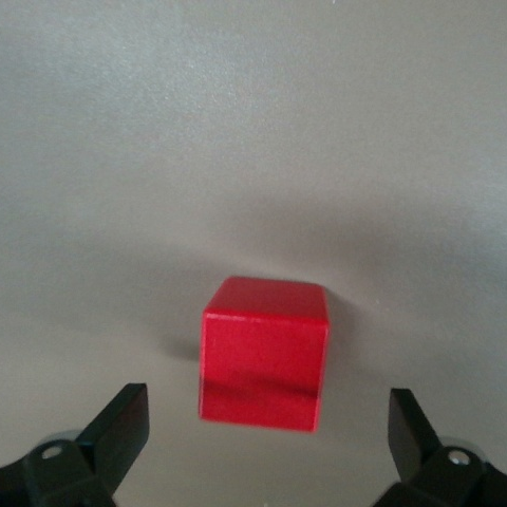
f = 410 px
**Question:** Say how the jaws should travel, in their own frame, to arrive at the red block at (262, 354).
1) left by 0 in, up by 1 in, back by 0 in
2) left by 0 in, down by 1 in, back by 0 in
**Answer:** 1)

